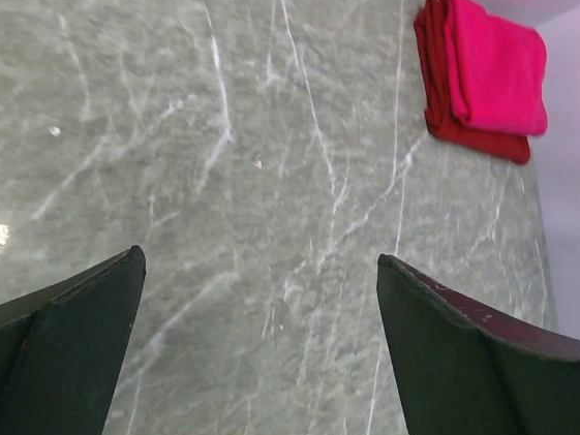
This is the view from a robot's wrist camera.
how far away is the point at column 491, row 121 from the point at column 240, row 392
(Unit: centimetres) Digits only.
48.4
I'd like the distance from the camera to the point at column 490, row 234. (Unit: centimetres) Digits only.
63.1
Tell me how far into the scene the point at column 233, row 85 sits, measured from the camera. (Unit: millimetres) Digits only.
388
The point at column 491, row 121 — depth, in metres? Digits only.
0.569
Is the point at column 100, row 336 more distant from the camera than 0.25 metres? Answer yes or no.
no
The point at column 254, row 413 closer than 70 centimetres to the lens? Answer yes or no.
yes
